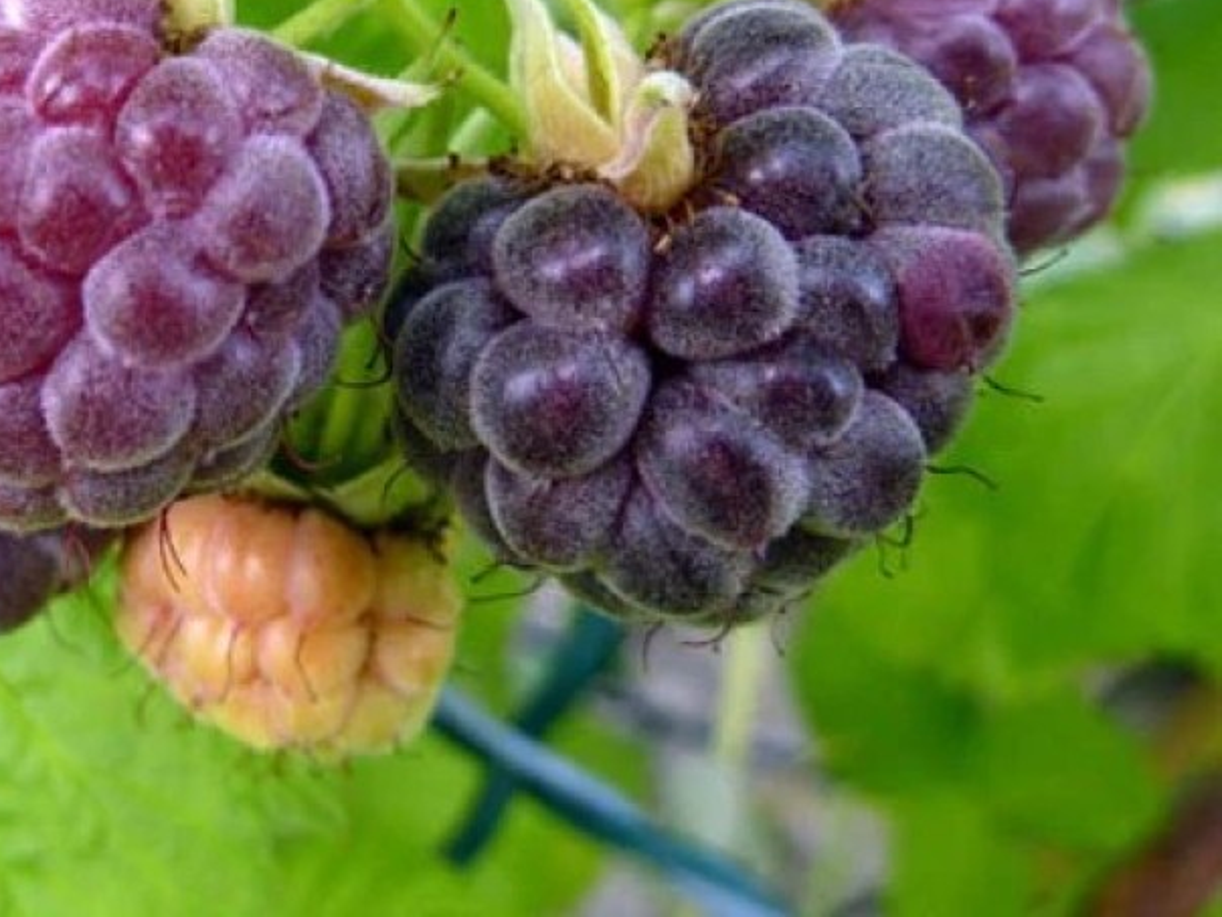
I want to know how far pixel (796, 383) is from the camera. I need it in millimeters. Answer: Approximately 95 millimeters.
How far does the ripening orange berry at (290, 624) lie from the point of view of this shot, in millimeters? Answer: Approximately 110 millimeters.
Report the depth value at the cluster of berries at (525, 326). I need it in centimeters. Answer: Approximately 9.5 centimeters.
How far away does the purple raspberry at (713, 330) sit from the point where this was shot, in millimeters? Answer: Approximately 95 millimeters.
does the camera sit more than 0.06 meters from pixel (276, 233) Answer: Yes.
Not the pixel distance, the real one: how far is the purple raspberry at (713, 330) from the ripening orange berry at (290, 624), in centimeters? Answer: Approximately 2.3 centimeters.
